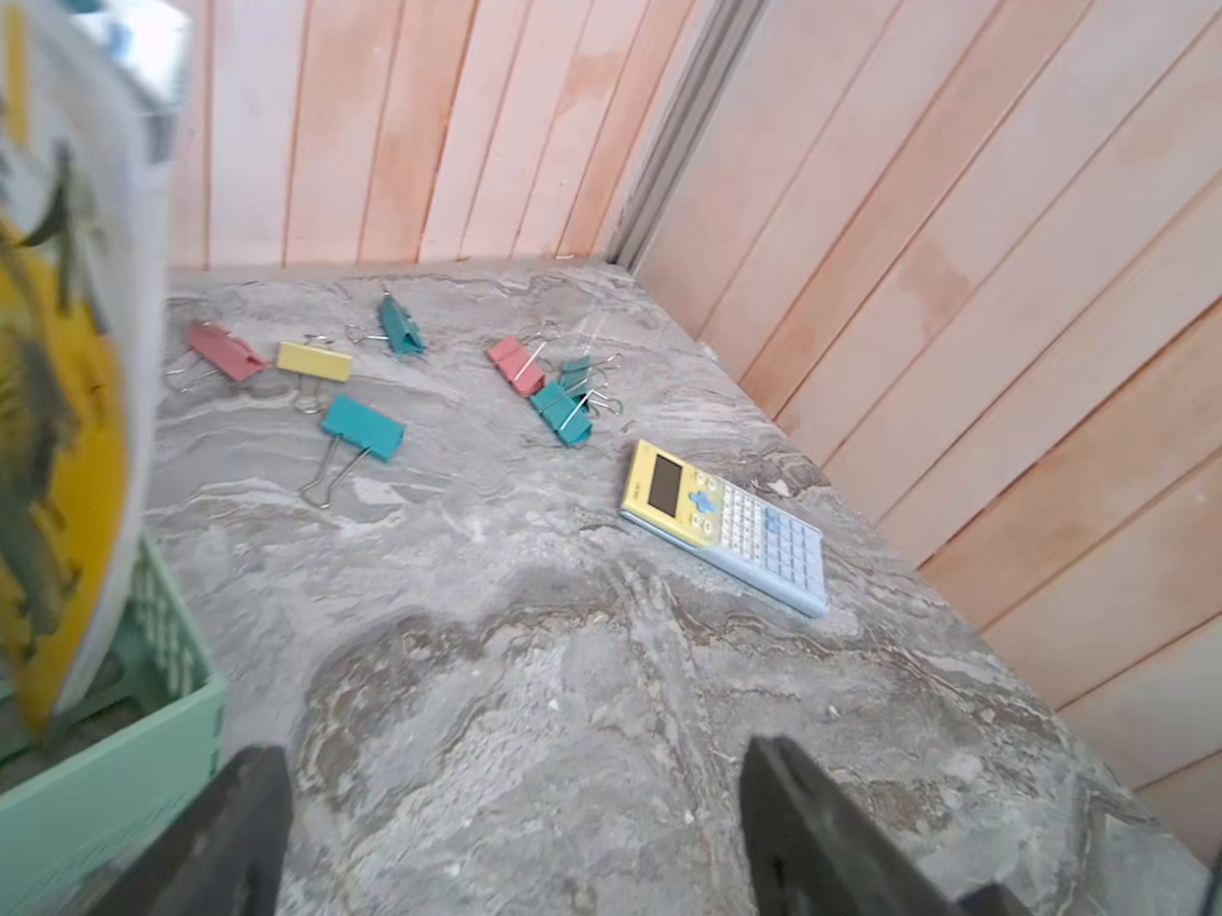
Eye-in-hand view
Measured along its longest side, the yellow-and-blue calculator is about 159 millimeters.
